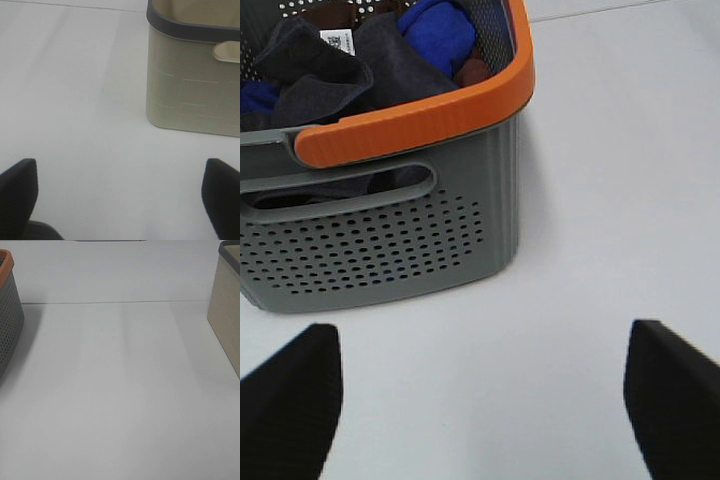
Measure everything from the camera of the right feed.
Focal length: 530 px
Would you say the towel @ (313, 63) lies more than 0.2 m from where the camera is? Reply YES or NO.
YES
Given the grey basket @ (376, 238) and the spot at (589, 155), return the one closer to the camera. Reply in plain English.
The grey basket @ (376, 238) is closer to the camera.
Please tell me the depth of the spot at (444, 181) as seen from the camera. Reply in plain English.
Somewhere near 0.330 m.
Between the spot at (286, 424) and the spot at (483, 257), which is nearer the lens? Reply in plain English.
The spot at (286, 424) is closest.
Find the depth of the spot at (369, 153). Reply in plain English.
It's 0.292 m away.
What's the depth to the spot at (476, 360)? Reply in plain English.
Close to 0.396 m.
